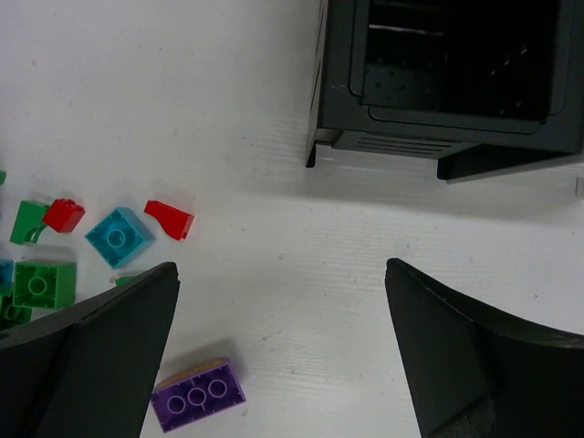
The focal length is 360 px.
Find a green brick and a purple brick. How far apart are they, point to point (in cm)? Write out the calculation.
Green brick: pixel (43, 283), depth: about 25.8 cm
Purple brick: pixel (197, 392), depth: about 25.7 cm
Difference in the image plane: about 13.7 cm
Depth difference = 25.8 - 25.7 = 0.1 cm
Distance = sqrt(difference in the image plane^2 + depth difference^2) = sqrt(13.7^2 + 0.1^2) = 13.7 cm
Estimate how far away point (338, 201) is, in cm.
27.3
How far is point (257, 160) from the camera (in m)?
0.272
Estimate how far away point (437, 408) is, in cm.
9.7
